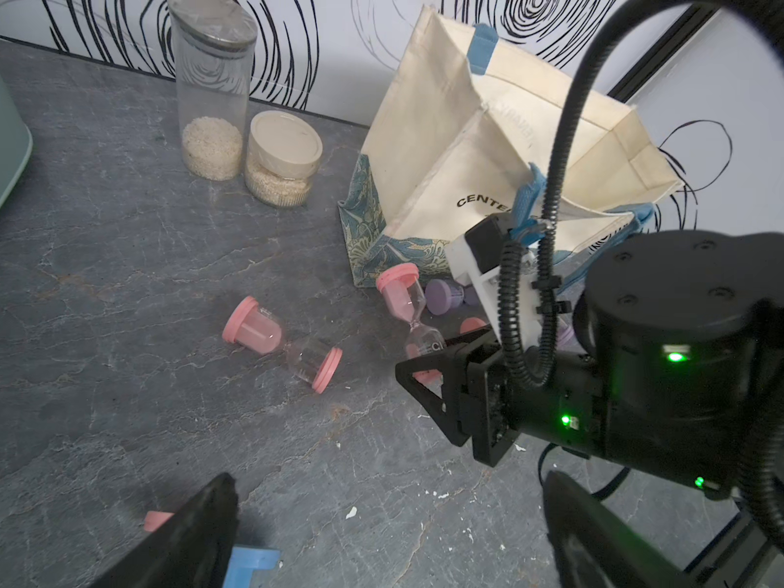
measured depth of the canvas bag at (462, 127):
10.0 inches
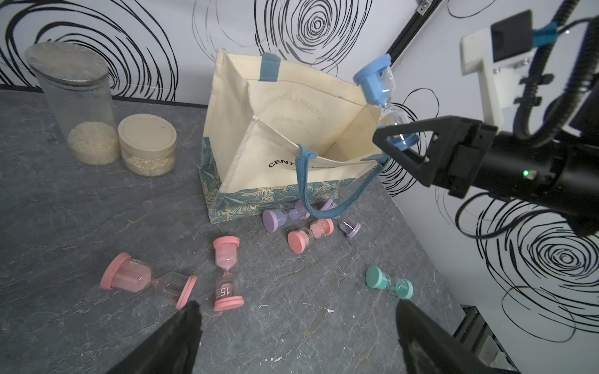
measured depth of the blue strap handle at (302, 160):
10.6 inches
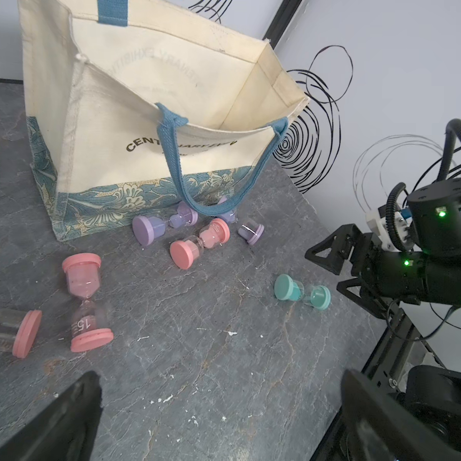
measured depth of the canvas bag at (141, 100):
8.5 inches
